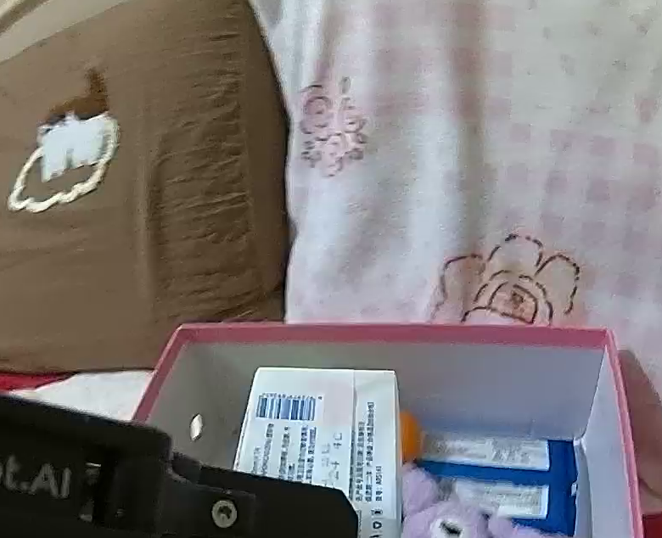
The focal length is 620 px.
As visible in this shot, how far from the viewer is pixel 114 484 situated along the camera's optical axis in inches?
2.94

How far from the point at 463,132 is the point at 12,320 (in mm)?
438

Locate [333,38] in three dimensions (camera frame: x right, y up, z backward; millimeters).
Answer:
(3, 157, -408)

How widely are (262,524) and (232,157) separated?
0.42 m

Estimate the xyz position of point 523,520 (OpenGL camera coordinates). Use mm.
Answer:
(119, -148, -349)

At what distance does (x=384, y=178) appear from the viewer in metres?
0.42

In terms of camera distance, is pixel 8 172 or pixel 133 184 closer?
pixel 133 184

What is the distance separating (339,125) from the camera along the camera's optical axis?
42.9 cm

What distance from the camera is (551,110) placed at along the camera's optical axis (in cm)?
36.1

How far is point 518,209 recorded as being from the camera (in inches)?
15.38

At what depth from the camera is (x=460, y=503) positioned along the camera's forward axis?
358 mm

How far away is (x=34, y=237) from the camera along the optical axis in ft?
1.78

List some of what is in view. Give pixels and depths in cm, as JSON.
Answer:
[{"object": "brown pillow", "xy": [87, 185], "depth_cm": 51.4}, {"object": "pink checked pillow", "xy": [605, 117], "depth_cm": 34.5}]

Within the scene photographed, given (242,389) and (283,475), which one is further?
(242,389)

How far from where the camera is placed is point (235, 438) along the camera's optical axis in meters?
0.48

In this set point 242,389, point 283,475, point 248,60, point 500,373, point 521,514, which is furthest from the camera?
point 248,60

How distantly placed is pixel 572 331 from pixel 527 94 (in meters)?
0.15

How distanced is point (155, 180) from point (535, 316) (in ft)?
0.99
